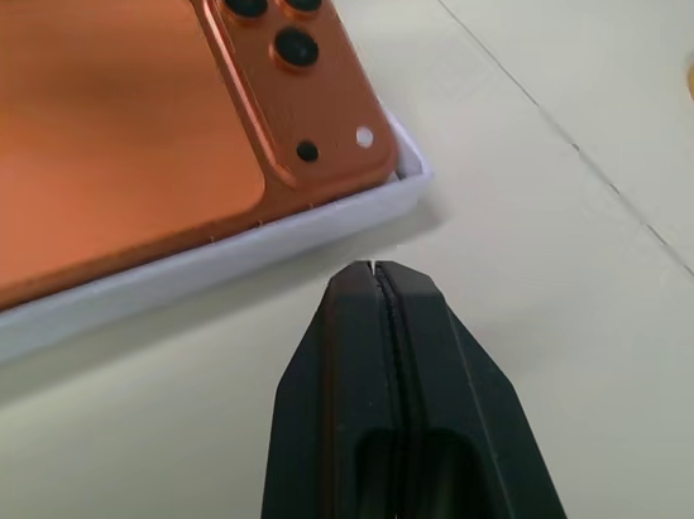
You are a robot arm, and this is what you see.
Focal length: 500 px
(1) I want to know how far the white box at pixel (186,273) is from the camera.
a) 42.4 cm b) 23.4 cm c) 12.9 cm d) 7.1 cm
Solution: c
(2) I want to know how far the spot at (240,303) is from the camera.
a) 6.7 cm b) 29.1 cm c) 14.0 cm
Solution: c
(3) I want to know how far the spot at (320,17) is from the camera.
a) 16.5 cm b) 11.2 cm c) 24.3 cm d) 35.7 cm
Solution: a
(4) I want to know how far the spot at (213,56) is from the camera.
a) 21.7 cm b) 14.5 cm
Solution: b
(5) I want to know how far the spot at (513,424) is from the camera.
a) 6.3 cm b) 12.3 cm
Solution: a
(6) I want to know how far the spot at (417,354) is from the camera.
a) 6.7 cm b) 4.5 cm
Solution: a
